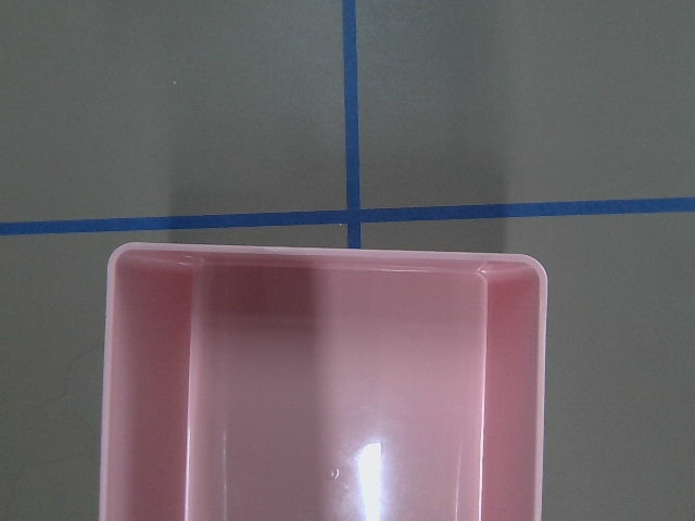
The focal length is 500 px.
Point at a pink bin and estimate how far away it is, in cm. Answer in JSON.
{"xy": [288, 384], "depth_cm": 38.0}
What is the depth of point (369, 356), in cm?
37.6
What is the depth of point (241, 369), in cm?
38.3
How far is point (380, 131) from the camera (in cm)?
38.1
